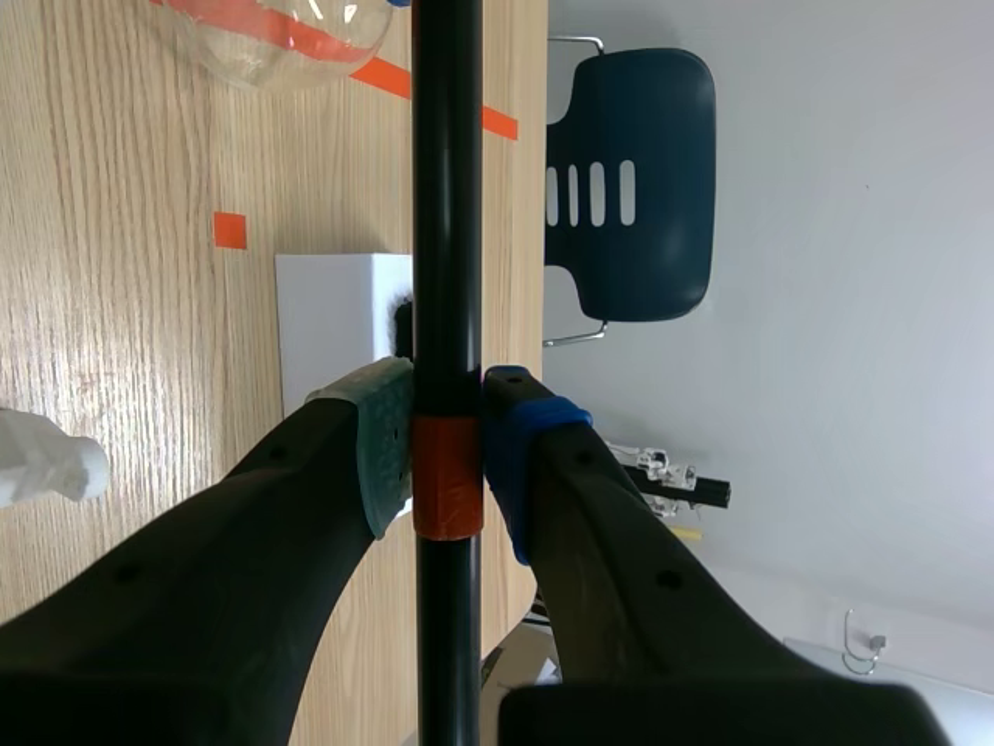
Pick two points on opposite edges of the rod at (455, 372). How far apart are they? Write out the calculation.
Actual size ≈ 1.3 cm
Endpoints: (413, 373), (480, 372)
Size in the image = sqrt((480 - 413)^2 + (373 - 372)^2) = 67 px
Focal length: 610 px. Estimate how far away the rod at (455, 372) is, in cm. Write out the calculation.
Depth = focal length * actual size / size in the image = 610 * 1.3 / 67 = 11.8 cm
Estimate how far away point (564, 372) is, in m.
1.954
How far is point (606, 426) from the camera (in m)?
2.079
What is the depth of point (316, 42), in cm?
30.1
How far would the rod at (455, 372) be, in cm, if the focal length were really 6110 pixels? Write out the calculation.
Depth = focal length * actual size / size in the image = 6110 * 1.3 / 67 = 118.6 cm
